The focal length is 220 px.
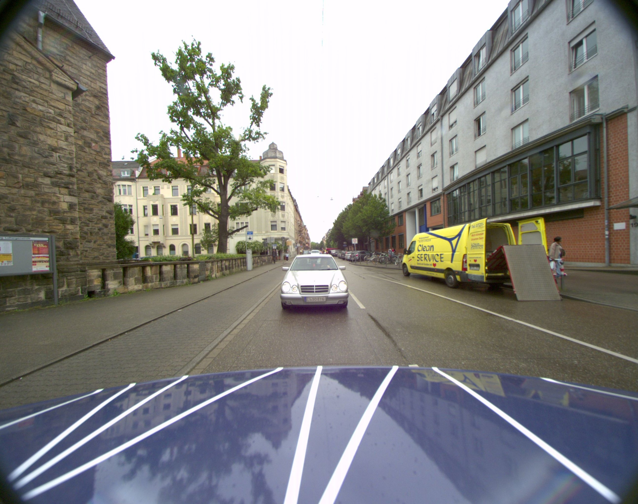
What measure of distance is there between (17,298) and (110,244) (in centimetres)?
497

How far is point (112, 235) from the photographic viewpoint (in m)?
10.4

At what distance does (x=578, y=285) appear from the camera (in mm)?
8229

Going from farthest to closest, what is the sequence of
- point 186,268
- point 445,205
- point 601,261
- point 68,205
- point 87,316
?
point 445,205
point 601,261
point 186,268
point 68,205
point 87,316

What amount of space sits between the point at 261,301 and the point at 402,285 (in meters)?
6.45

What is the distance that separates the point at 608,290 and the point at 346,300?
8.89 m

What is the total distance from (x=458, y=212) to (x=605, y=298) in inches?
641

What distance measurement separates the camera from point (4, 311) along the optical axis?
5.72 m

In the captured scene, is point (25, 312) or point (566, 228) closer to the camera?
point (25, 312)

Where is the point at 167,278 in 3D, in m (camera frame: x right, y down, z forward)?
(-6.44, 1.00, 9.42)

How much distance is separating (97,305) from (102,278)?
1015 millimetres

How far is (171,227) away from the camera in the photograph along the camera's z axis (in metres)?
41.5

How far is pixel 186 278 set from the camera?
10346 millimetres

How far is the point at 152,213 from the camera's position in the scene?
1602 inches

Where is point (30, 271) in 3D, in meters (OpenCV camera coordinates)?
(-7.76, 0.46, 6.00)

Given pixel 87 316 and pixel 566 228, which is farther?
pixel 566 228

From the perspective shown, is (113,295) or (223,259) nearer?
(113,295)

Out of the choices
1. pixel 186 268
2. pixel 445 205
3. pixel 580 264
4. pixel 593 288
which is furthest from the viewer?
pixel 445 205

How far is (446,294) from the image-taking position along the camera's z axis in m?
9.15

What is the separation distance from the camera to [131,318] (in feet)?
18.7

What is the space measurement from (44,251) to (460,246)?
42.4ft

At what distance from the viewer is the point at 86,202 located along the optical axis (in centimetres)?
960

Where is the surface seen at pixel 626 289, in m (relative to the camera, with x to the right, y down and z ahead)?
(9.74, 1.12, 7.13)
